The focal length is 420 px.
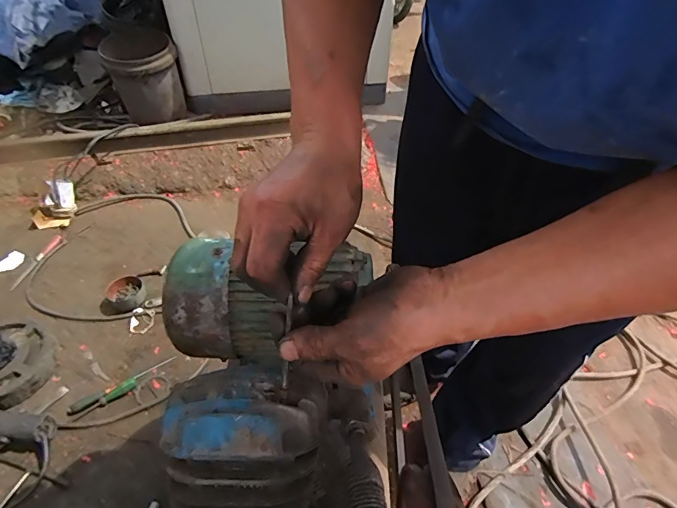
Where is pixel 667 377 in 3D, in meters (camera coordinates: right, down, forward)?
(0.882, 0.331, 1.105)

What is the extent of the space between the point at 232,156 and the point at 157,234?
478 millimetres

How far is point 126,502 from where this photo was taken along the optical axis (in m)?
0.96

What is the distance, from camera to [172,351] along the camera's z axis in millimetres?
1229

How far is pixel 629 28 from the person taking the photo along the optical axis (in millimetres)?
204

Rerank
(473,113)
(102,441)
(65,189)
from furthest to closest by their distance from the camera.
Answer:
(65,189)
(102,441)
(473,113)

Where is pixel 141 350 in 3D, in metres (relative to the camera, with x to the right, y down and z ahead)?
(-0.578, 0.283, 1.244)

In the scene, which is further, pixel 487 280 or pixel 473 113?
pixel 473 113

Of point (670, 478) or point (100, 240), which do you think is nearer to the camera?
point (670, 478)

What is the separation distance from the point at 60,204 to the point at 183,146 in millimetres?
531

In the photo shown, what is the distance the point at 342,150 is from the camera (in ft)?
0.99

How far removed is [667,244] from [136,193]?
71.78 inches

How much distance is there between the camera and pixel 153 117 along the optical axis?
1.97 m

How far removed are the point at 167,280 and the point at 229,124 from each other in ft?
4.63

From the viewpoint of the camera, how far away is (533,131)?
1.108 ft

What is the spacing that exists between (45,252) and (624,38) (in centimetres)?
180.1

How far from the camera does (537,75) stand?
279 millimetres

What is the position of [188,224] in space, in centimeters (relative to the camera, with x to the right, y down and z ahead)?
(-57.8, -11.6, 163.2)

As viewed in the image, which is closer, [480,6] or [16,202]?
[480,6]

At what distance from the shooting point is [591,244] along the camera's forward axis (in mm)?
276

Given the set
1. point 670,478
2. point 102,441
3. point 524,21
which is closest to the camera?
point 524,21

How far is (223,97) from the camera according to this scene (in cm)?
214.6

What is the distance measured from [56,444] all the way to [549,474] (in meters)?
1.17
